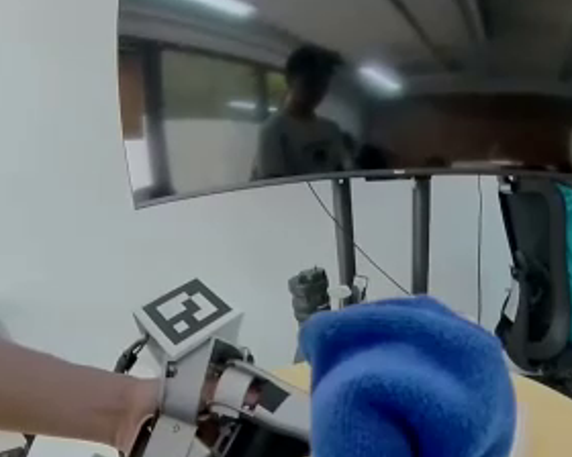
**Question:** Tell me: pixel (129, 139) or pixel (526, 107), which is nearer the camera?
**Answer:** Pixel (526, 107)

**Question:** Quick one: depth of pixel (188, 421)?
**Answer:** 18.5 centimeters

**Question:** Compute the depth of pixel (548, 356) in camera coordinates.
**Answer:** 68.4 centimeters

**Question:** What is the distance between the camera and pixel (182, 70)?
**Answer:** 70.6 centimeters

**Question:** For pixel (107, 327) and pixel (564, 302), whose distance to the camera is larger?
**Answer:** Pixel (107, 327)

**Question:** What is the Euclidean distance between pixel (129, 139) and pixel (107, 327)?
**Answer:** 63.8 centimeters

